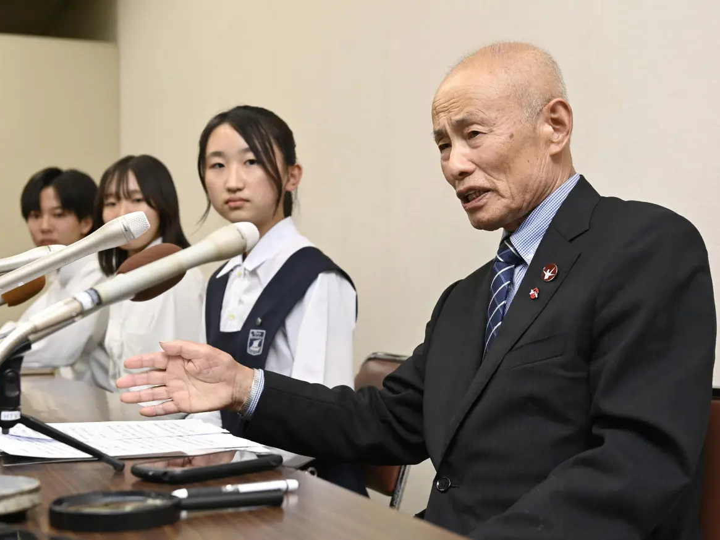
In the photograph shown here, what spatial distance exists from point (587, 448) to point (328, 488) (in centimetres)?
36

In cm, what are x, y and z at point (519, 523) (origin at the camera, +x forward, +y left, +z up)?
(96, -17, -28)

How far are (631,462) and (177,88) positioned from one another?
3.94m

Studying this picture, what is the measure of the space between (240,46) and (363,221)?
4.39 feet

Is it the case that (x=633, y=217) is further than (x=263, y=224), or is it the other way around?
(x=263, y=224)

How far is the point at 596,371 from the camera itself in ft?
3.59

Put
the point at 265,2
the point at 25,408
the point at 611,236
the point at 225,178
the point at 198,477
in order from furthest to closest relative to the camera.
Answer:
1. the point at 265,2
2. the point at 225,178
3. the point at 25,408
4. the point at 611,236
5. the point at 198,477

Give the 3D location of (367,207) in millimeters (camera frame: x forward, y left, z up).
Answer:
(2766, -23, 197)

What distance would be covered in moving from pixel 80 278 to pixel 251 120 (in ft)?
4.21

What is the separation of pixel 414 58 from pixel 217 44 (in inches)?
68.4

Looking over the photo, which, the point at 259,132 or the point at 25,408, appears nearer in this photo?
the point at 25,408

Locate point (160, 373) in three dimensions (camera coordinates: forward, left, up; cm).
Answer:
(121, 28, -14)

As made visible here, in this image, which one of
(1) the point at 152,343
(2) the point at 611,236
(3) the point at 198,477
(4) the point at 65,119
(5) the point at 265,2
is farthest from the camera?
(4) the point at 65,119

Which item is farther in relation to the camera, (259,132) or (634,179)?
(259,132)

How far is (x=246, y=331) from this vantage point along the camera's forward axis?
6.60ft

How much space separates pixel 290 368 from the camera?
2001 mm

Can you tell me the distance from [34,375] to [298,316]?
0.93m

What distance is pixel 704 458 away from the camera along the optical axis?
111cm

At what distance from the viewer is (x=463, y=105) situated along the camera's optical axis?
1315mm

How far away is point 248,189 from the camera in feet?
7.04

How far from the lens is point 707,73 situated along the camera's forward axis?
1598mm

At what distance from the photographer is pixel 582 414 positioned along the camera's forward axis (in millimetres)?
1117

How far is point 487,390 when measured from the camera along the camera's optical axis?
46.4 inches
